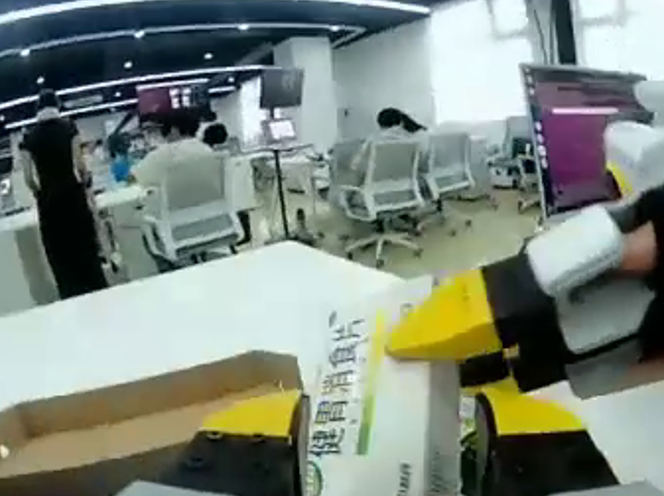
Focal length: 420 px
Comparing how far pixel (97, 310) and pixel (306, 166) are from the camera, the nearer is pixel (97, 310).
Pixel (292, 308) is at a depth of 0.70 metres.
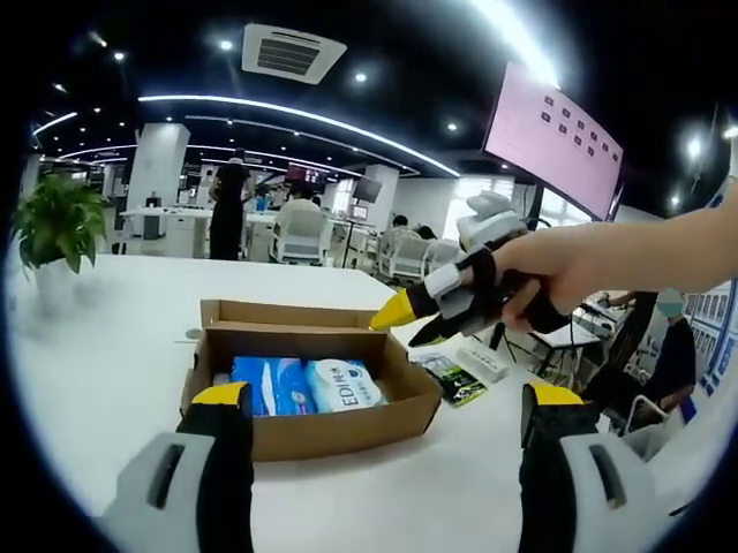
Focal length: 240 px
Comparing how far pixel (465, 145) and pixel (217, 356) are from the camera, the nearer is pixel (217, 356).
Pixel (403, 118) is at a depth of 3.38 metres.
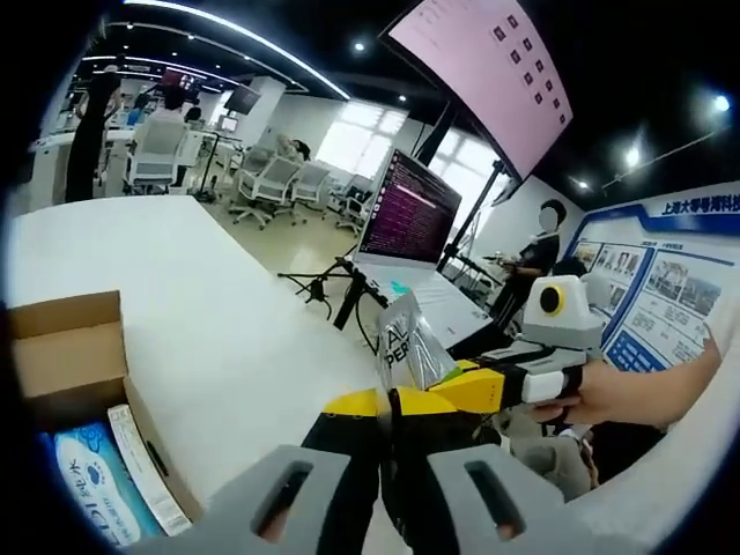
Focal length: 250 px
Comparing how far pixel (393, 238) and pixel (221, 431) are from the camera, the nearer is pixel (221, 431).
Pixel (353, 138) is at a depth of 4.42 metres.
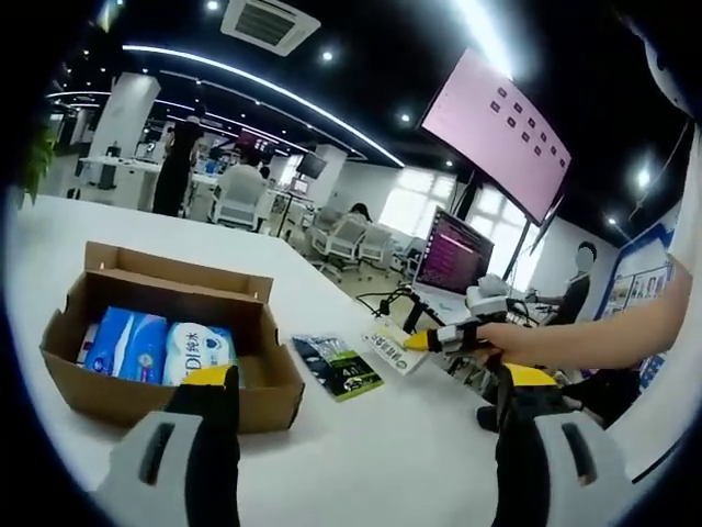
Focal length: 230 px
Comparing how far pixel (306, 172) and pixel (353, 433) are from the camera, the nearer is pixel (353, 433).
Pixel (250, 327) is at a depth of 0.30 metres.
